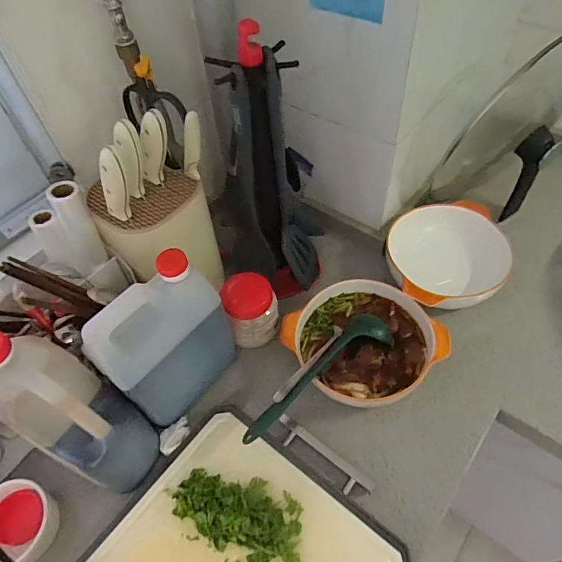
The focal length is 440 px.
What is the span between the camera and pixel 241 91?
482mm

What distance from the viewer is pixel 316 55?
59.0 centimetres

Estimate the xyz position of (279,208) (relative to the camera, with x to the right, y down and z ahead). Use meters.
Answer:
(-0.002, -0.105, 0.627)

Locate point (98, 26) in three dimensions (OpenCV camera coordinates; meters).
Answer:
(-0.222, -0.309, 0.531)

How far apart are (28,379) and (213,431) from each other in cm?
25.2

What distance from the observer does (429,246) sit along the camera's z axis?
0.723 m

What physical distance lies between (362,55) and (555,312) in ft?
1.562

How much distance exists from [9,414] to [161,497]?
0.212 metres

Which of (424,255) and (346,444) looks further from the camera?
(424,255)

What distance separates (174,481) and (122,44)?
533 millimetres

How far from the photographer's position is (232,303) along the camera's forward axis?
23.75 inches

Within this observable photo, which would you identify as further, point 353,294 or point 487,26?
point 487,26

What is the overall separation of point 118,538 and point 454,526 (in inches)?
35.83

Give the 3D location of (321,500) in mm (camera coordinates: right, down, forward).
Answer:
(49, 265, 528)

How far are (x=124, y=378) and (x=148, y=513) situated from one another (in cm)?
18.0

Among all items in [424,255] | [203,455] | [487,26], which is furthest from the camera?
[487,26]

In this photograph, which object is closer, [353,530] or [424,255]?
[353,530]

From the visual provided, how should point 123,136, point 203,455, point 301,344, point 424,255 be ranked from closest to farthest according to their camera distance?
1. point 123,136
2. point 203,455
3. point 301,344
4. point 424,255

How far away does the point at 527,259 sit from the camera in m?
0.724

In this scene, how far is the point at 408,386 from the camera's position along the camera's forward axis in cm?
58.0

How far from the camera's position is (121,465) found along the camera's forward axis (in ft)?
1.782

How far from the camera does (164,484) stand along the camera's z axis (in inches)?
21.67

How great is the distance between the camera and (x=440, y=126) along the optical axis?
70.0 cm
